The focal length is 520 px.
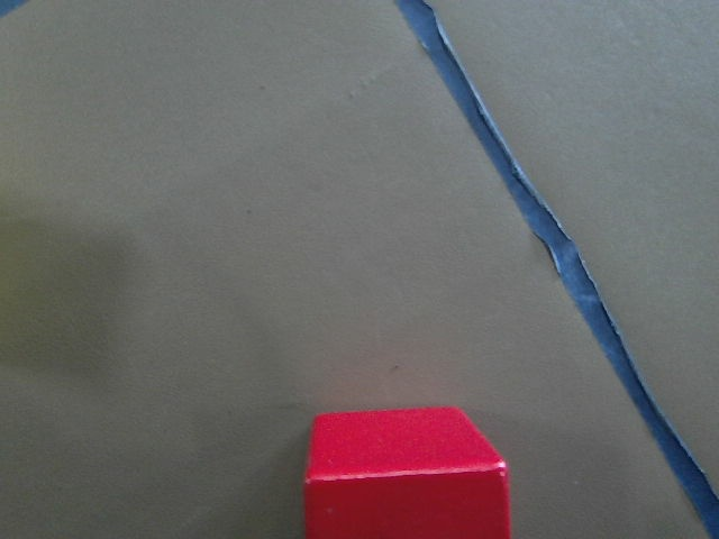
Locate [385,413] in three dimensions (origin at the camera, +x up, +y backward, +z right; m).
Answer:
(-0.046, -0.169, 0.008)

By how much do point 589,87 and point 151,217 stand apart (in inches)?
5.85

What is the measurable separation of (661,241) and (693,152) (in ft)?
0.105

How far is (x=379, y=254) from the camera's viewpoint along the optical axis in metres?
0.170

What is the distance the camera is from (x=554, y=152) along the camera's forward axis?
0.172 meters

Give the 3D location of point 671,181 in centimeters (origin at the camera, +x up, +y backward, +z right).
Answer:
(3.1, -17.5, 10.4)

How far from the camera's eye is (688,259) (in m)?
0.176

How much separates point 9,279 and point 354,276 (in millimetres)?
109

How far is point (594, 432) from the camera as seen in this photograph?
0.176 meters

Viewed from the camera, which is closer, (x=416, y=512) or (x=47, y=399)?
(x=416, y=512)

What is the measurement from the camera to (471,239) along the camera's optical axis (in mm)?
172

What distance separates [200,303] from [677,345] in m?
0.160

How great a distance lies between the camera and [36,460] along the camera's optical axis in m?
0.166

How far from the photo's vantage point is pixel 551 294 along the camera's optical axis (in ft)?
0.570

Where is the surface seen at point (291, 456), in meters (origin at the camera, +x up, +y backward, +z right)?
(-0.060, -0.171, -0.022)

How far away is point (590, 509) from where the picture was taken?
0.177 m

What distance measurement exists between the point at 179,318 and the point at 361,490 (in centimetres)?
8.1

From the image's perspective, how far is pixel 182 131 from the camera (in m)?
0.165

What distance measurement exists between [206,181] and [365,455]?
0.097 meters

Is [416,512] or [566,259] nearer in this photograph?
[416,512]

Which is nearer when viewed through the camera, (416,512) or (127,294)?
(416,512)
